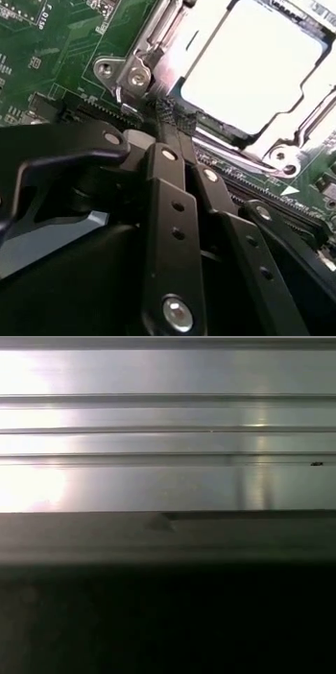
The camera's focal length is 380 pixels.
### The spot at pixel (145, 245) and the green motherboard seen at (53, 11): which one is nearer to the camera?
spot at pixel (145, 245)

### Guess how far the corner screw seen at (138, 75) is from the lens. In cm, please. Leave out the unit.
14.4

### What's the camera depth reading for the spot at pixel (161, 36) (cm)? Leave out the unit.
13.7

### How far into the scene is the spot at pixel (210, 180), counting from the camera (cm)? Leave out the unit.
12.3

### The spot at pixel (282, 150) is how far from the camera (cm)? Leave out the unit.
16.4

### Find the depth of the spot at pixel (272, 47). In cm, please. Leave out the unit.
13.9

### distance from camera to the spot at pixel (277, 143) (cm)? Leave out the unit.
16.6

